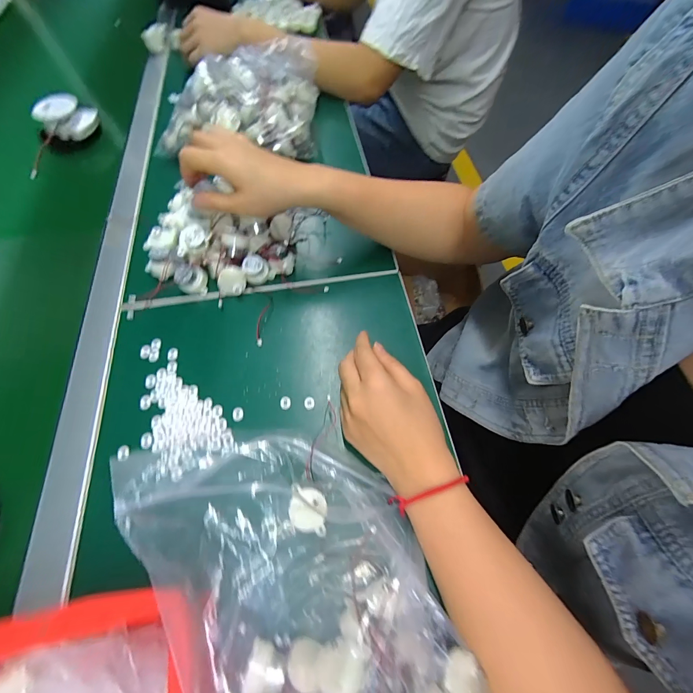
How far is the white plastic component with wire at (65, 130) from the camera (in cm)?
55.4
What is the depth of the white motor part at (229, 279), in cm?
41.0
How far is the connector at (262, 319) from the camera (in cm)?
40.2
